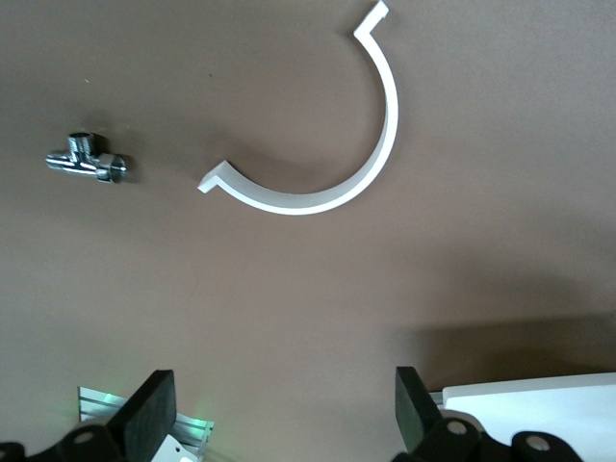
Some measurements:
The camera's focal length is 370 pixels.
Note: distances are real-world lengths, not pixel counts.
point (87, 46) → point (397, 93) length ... 9in
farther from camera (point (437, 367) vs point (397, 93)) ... Point (437, 367)
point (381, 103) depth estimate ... 11in
